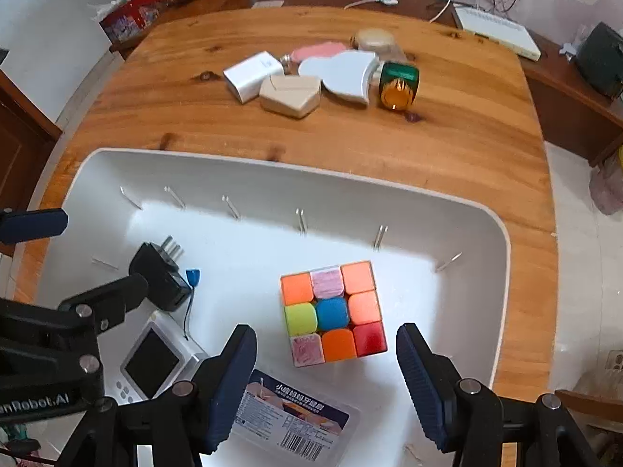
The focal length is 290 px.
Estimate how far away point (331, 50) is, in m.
0.27
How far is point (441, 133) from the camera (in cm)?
25.0
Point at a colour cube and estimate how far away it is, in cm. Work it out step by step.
Location: (332, 309)
Opposite edges: (286, 322), (379, 305)
Size in the image = √((379 - 286)² + (322 - 305)²) = 95 px
Actual size ≈ 5.2 cm
Distance = focal length × actual size / size in the image = 290 × 5.2 / 95 = 15.9 cm
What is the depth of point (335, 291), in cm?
16.0
